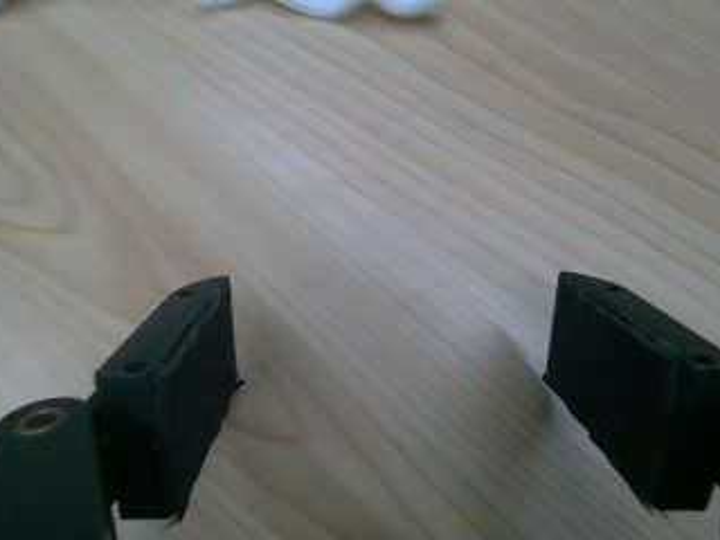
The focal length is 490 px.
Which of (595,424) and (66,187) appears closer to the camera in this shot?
(595,424)

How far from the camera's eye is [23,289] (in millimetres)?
111

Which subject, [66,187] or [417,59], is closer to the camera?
[66,187]

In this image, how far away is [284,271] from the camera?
0.388ft

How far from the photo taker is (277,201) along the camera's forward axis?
12.6cm

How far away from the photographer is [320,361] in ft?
0.36

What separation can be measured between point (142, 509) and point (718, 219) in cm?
15.0

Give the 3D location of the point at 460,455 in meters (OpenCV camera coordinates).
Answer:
(0.021, 0.039, 0.104)

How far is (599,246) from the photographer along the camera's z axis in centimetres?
12.7

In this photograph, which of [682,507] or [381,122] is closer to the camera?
[682,507]

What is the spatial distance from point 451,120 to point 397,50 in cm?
3.0

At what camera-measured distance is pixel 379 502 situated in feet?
0.33

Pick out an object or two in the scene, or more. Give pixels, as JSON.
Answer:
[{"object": "white cloth", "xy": [327, 7]}]

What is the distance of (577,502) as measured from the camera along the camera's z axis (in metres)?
0.10

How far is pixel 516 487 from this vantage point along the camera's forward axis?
0.10m

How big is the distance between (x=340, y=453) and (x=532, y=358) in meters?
0.05

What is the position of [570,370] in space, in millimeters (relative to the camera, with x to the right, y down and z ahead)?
(37, 18, 86)

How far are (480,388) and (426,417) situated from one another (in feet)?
0.05
